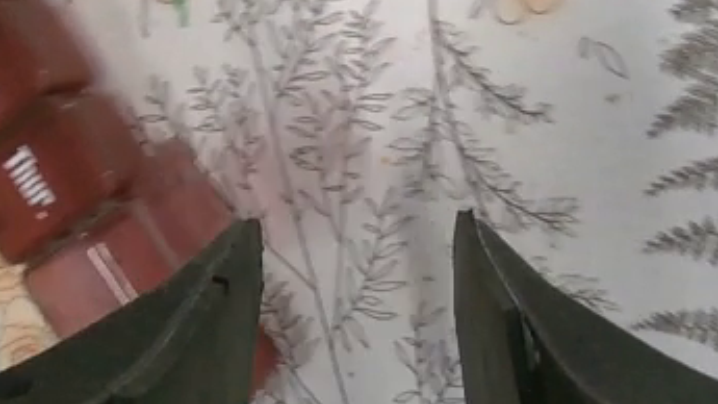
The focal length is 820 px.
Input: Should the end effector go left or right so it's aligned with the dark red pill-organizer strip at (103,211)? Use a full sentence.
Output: From the hand's current position, the dark red pill-organizer strip at (103,211) is to the left.
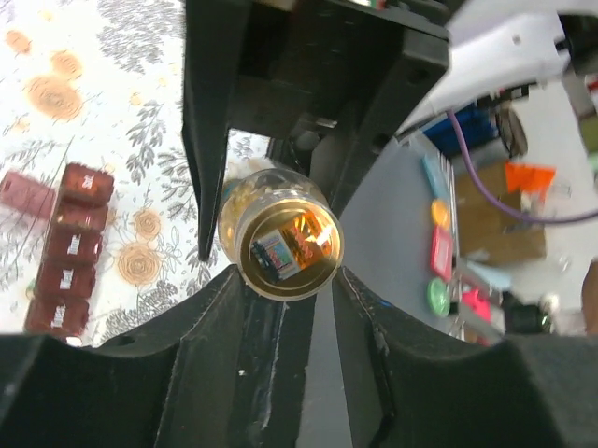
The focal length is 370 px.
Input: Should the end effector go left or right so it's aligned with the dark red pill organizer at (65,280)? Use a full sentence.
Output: From the hand's current position, the dark red pill organizer at (65,280) is to the left.
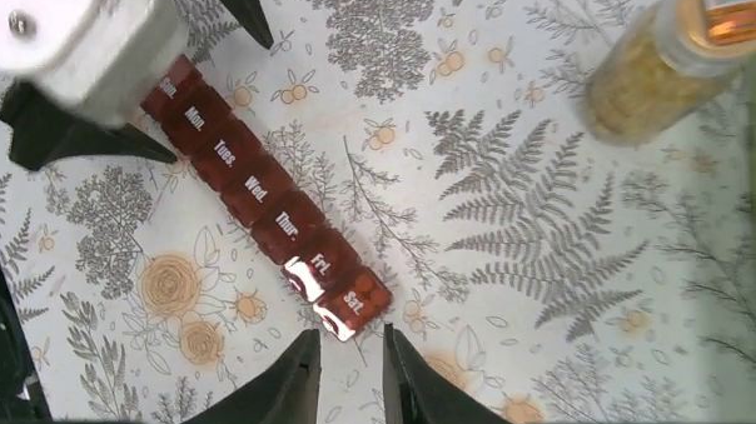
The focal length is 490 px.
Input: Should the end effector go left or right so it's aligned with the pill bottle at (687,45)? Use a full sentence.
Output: From the hand's current position, the pill bottle at (687,45) is to the right.
